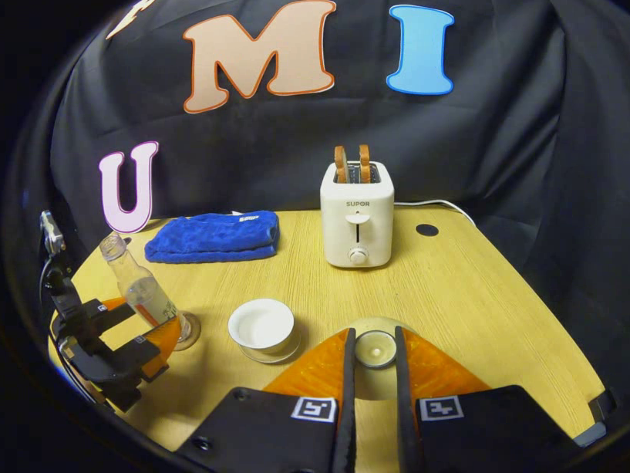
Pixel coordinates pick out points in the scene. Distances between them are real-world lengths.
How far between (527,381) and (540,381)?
0.074 ft

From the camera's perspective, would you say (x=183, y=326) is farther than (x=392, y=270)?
No

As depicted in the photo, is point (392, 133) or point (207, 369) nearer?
point (207, 369)

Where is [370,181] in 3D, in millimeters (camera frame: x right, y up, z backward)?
(104, 120, -455)

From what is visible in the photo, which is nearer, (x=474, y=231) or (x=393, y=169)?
(x=474, y=231)

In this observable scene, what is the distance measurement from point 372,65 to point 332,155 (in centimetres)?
28.2

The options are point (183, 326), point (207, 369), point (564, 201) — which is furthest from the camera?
point (564, 201)

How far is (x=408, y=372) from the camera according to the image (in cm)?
8.9

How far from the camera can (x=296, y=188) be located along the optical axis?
66.2 centimetres

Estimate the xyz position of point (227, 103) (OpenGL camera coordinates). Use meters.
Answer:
(-0.244, 0.366, -0.513)

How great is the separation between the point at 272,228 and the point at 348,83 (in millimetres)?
425

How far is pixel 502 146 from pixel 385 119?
0.324 m

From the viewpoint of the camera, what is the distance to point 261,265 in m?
0.496

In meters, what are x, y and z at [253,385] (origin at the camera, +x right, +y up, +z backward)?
(-0.094, -0.213, -0.259)

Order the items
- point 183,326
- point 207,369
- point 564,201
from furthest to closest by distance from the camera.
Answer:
point 564,201
point 183,326
point 207,369

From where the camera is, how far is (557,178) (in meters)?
0.425

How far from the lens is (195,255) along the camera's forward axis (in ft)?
1.707

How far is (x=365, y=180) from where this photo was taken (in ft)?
1.446

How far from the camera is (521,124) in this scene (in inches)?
16.20

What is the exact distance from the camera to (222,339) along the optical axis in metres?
0.331

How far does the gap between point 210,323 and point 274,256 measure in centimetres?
21.5

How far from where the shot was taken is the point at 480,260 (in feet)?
1.340

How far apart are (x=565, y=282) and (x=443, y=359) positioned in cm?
71.9
